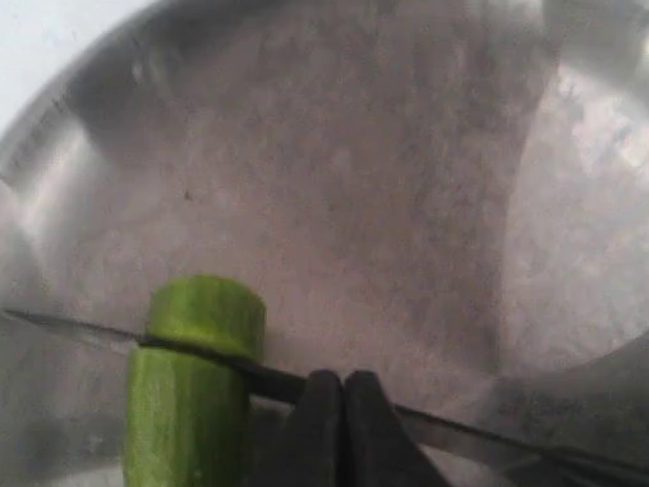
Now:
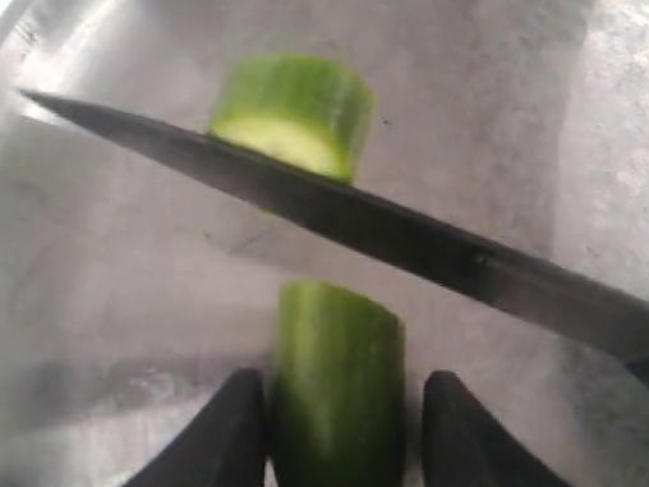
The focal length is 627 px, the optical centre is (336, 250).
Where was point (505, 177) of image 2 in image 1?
[440, 248]
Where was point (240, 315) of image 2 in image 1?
hidden
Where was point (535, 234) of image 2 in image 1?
[470, 296]
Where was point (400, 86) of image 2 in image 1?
[343, 176]
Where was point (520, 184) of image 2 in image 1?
[454, 253]
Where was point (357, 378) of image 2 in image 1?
moved
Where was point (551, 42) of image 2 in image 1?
[470, 131]
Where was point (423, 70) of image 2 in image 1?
[362, 162]
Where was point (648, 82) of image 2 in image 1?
[557, 158]
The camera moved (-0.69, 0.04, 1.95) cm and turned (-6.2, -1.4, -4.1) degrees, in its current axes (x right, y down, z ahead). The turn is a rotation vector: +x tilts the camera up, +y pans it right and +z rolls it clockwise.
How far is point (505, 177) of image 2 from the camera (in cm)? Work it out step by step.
In image 1: (440, 248)
Lens distortion: small
Without the rotation = (440, 248) rotated by (6.2, 1.4, 4.1) degrees = (459, 188)
Shift in x = 459 − 505 = -46 px
Pixels from centre = 459 − 336 = 123 px
Depth = (focal length × move right − pixels from centre × move ahead) ÷ shift = (627 × (-0.69) − 123 × 1.95) ÷ (-46) = (-432.63 − 239.85) ÷ (-46) = -672.48 ÷ (-46) = 14.6 cm
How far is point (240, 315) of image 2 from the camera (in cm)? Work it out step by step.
In image 1: hidden, so can't triangulate
Depth ≈ 12.8 cm
